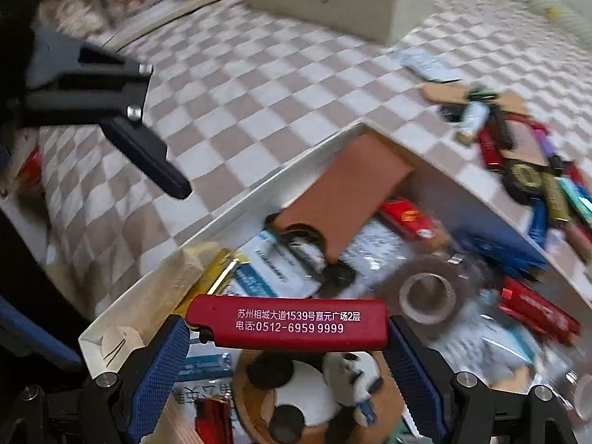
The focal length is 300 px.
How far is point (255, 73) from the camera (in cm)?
33.8
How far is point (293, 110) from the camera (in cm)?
30.1
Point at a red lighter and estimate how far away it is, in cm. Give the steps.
Location: (255, 323)
Edges: (285, 349), (287, 298)
Apparent size = √((287 - 285)² + (349 - 298)²) = 51 px
Actual size ≈ 1.9 cm
Distance = focal length × actual size / apparent size = 300 × 1.9 / 51 = 11.2 cm
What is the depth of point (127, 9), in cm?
45.2
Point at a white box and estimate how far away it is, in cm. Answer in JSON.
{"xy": [378, 12], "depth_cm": 33.1}
